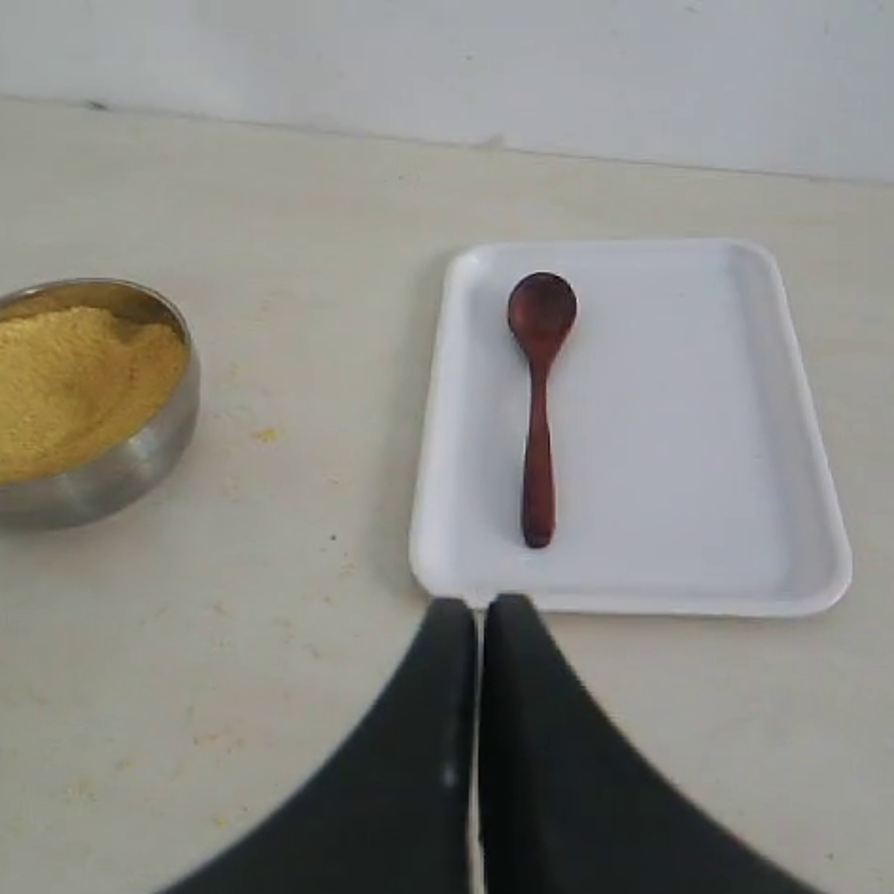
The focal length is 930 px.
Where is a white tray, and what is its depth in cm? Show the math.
Pixel: (698, 501)
Edge pixels: (426, 428), (817, 428)
Span in the image = 817 - 426 = 391 px
Real span ≈ 19.6 cm
Distance from the camera = focal length · real span / span in the image = 930 · 19.6 / 391 = 46.6 cm
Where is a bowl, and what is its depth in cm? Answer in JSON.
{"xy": [80, 496], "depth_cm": 41.7}
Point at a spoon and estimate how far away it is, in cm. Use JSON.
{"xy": [541, 310], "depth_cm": 52.8}
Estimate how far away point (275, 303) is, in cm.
57.1
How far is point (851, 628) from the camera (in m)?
0.40
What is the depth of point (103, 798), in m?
0.37
